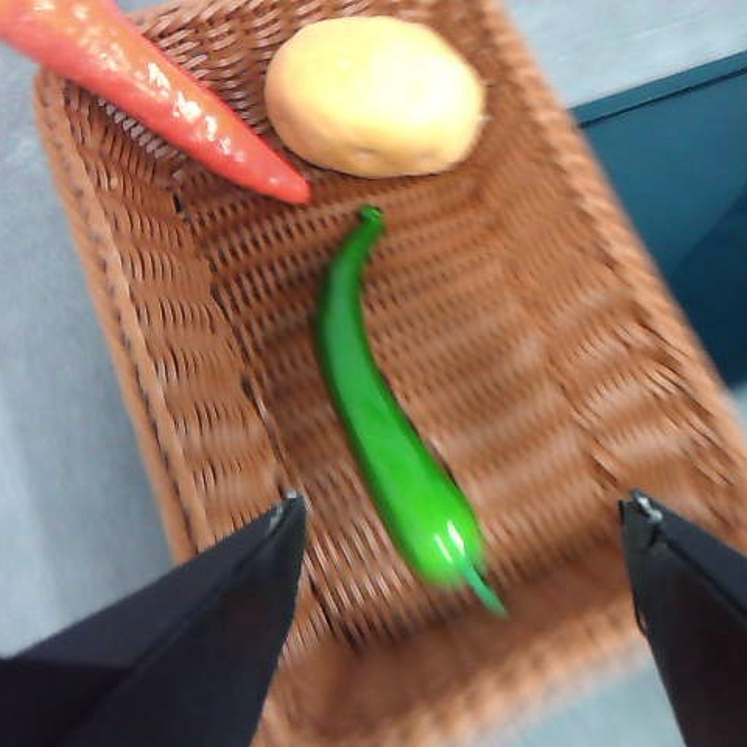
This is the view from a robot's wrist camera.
(1) Side offset from my fingertips to the wicker basket at (610, 405)?
(A) 6.0 centimetres left
(B) 6.0 centimetres right
Solution: B
(2) How far forward must the end effector still travel before its fingertips draw level with the wicker basket at (610, 405)?
(A) 5.8 centimetres
(B) 15.6 centimetres
(C) 3.5 centimetres
(D) 9.5 centimetres
Solution: B
